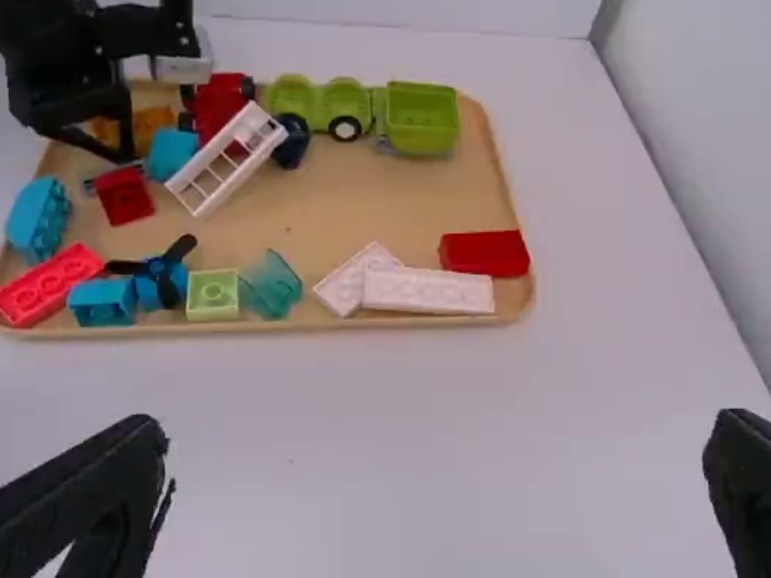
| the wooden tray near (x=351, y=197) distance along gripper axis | 0.380 m |
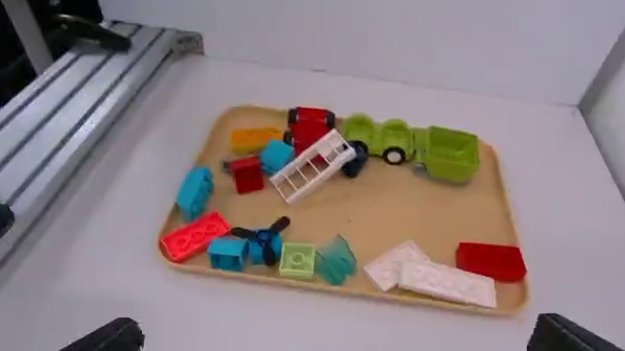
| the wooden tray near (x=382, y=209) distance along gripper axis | 0.354 m |
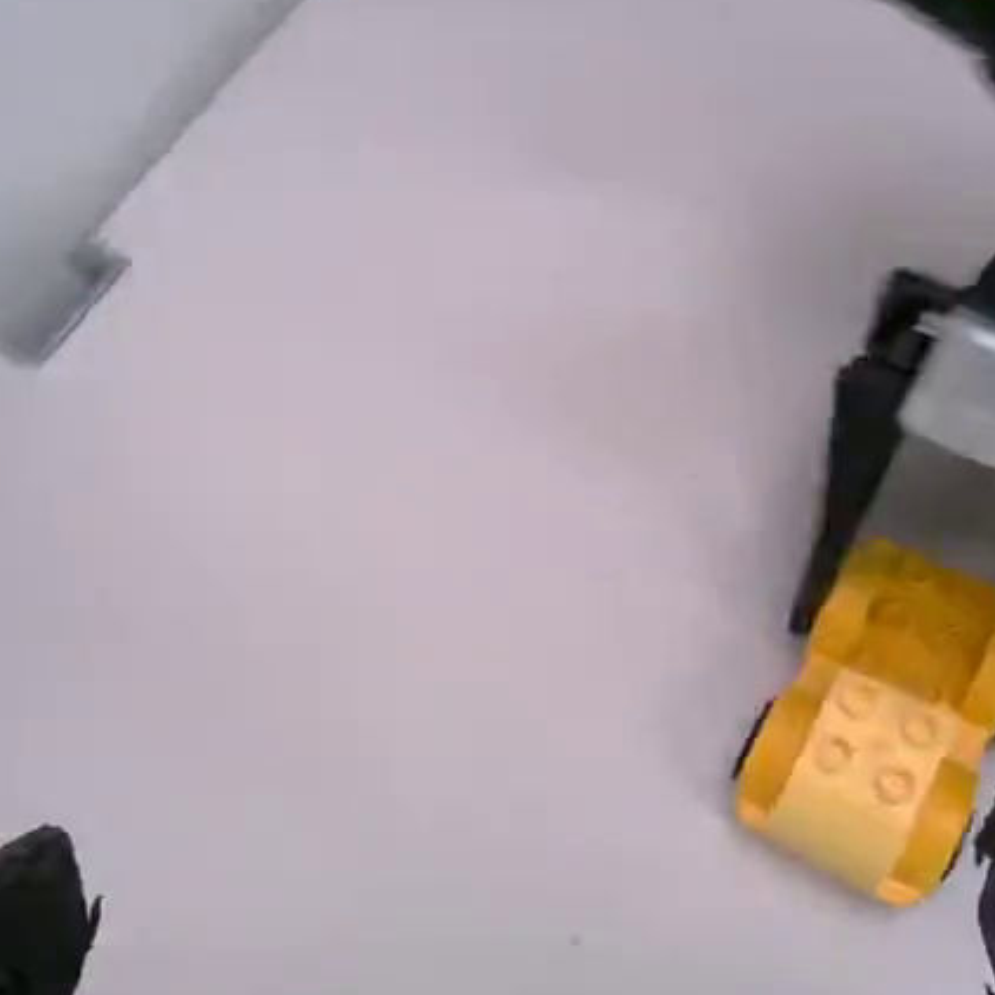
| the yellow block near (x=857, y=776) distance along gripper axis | 0.114 m |
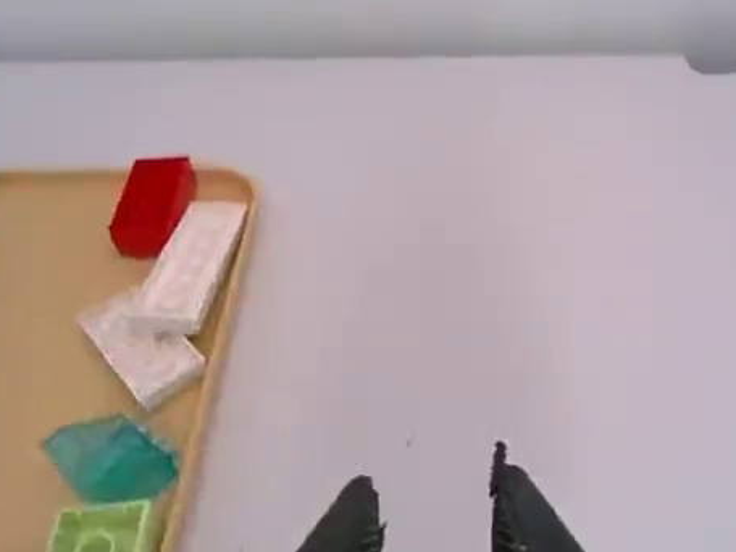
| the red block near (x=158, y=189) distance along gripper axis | 0.269 m |
